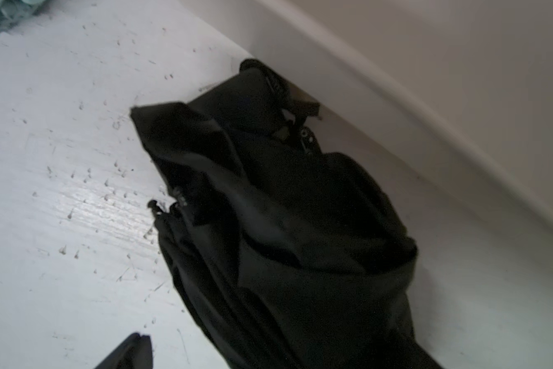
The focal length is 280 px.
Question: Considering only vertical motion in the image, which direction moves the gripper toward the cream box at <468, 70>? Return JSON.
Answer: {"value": "up"}

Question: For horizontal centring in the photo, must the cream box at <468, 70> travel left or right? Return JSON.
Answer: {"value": "left"}

